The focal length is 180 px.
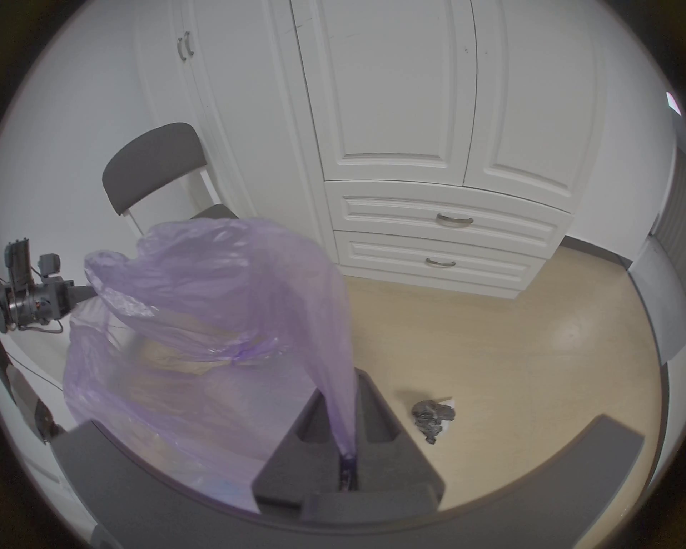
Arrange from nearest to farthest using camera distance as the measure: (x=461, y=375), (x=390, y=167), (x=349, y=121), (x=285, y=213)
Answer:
(x=349, y=121) < (x=390, y=167) < (x=461, y=375) < (x=285, y=213)

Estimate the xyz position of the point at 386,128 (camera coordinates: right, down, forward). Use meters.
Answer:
(0.107, -0.359, 0.373)

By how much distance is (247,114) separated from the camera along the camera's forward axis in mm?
409

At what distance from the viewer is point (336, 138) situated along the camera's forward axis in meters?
0.424

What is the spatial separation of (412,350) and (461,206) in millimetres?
482

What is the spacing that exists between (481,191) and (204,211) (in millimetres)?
911

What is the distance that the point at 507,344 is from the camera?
52.4 cm

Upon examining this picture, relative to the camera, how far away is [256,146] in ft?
1.598

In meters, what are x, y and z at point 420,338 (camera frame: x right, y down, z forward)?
(0.277, 0.223, 0.614)

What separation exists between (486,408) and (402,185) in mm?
723

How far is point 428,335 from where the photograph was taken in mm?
617

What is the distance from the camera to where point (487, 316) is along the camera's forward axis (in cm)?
61.6

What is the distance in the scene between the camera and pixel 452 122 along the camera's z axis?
0.311 m

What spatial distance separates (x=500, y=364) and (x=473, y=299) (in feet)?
0.936

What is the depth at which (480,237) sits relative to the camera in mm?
491

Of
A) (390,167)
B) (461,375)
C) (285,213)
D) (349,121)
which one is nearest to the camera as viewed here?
(349,121)

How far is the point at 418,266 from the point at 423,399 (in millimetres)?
462

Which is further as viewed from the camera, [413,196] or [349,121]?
[413,196]

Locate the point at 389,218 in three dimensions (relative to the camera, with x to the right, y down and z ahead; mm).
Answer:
(148, -181, 561)

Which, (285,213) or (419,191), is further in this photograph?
(285,213)

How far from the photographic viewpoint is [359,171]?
0.479 meters

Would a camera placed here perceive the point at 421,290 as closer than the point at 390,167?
No

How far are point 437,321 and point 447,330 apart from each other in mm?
50
